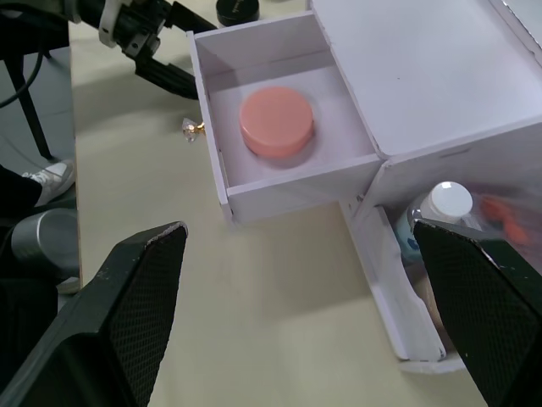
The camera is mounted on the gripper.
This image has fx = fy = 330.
Input: How much distance separates the camera from point <159, 329>? No need to be exact.
Output: Somewhere near 8 cm.
Input: i need the depth for point <87, 160>
No need to be exact.
Output: Point <87, 160> sits about 33 cm away.
Input: Is point <500, 389> nearer than 3.4 cm to the camera or not? (yes/no)
Output: No.
Input: Does point <467, 131> fall at a range of less than 26 cm from the camera? (yes/no)
Output: Yes.
Input: I want to know how far point <253, 38> is from the camera. No need to be exact.
Output: Maybe 26 cm.
Input: Estimate the depth separation of point <96, 205> relative to point <153, 248>. No need to be exact.
Output: Estimated 24 cm.
